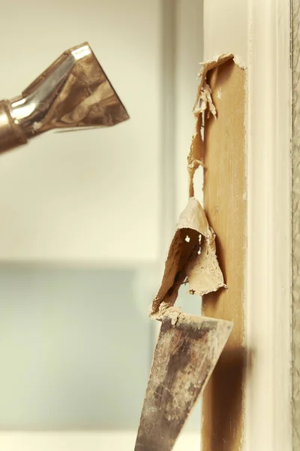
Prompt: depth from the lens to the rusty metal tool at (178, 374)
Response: 0.473 m

